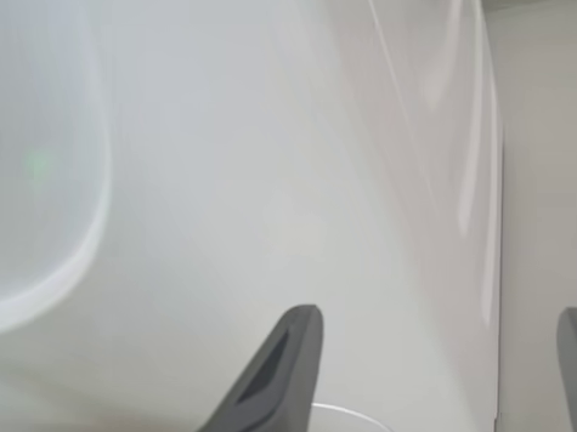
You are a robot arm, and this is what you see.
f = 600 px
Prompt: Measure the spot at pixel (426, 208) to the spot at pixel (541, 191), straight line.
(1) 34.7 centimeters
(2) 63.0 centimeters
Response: (1) 34.7 centimeters

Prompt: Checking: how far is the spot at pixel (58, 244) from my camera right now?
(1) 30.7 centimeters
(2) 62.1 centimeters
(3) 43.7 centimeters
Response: (1) 30.7 centimeters

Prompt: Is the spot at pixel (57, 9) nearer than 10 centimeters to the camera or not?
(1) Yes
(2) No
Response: (2) No

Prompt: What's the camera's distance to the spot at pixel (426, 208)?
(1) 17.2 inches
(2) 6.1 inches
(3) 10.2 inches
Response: (3) 10.2 inches

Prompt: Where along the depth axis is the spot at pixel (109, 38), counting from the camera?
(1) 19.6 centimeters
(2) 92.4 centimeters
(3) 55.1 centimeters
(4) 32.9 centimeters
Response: (1) 19.6 centimeters

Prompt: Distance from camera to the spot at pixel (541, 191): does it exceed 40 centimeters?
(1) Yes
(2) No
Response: (1) Yes

